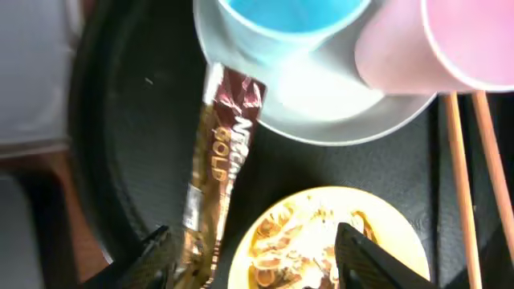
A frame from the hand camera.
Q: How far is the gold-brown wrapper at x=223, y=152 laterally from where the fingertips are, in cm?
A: left 1.9
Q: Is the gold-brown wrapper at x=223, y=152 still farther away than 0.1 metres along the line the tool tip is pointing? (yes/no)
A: No.
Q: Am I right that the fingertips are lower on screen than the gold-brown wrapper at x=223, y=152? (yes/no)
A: Yes.
